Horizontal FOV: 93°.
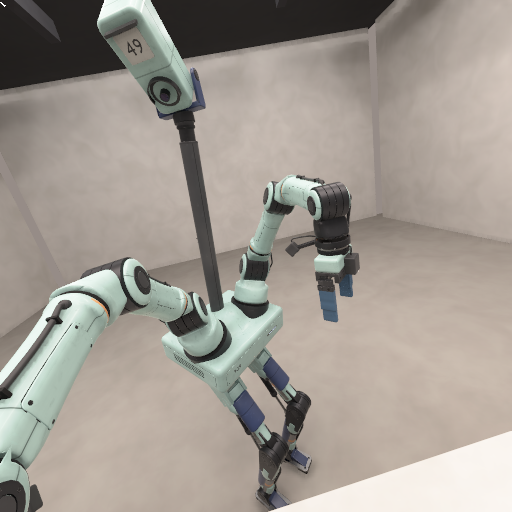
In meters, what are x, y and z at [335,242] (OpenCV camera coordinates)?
(0.150, -0.026, 0.460)

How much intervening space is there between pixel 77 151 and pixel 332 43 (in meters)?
4.70

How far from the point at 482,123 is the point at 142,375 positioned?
14.525ft

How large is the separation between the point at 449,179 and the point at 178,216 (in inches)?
171.14

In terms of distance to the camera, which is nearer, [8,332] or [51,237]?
[8,332]

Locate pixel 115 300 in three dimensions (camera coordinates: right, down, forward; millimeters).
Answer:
(-202, 64, 350)

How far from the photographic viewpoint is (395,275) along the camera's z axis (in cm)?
267.7

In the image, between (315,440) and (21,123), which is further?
(21,123)

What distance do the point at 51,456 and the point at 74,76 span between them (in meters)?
4.85

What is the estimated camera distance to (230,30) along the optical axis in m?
3.44

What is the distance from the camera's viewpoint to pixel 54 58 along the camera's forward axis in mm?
3229

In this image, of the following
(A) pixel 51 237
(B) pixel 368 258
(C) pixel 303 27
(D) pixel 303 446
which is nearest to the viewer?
(D) pixel 303 446

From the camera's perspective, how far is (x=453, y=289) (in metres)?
2.23

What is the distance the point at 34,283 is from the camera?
12.973ft

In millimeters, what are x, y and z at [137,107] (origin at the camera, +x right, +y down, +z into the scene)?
(-1956, -2451, 4018)

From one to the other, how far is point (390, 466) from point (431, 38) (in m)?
4.62

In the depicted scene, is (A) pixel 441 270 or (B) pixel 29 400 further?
(A) pixel 441 270

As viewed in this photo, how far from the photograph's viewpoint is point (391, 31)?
147.16 inches

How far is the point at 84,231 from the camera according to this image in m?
4.44

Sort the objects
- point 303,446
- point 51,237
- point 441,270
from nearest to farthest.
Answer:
point 303,446, point 441,270, point 51,237

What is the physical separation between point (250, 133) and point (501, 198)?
367.0 cm

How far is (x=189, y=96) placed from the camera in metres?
0.61

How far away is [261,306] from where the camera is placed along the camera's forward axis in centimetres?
93.1
